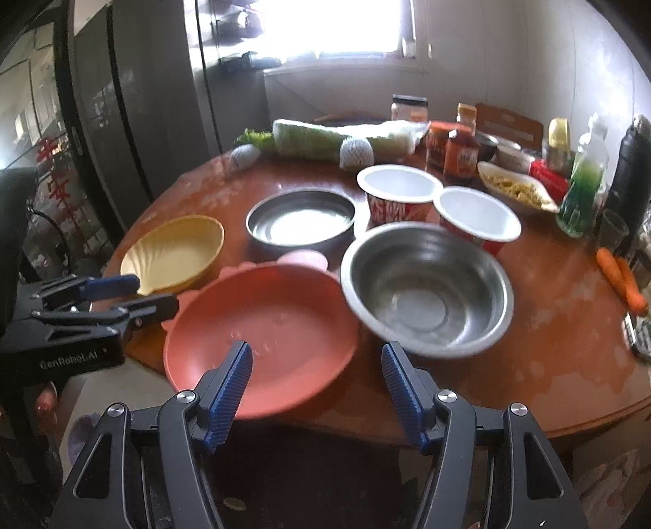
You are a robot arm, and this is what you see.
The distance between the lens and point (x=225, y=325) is 20.7 centimeters.
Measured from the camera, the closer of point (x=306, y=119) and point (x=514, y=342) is point (x=514, y=342).
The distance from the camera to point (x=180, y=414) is 6.1 centimeters.
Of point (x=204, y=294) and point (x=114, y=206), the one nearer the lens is point (x=204, y=294).
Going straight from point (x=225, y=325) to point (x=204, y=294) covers 3.3 centimeters.
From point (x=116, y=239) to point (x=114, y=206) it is 27.5 centimeters.
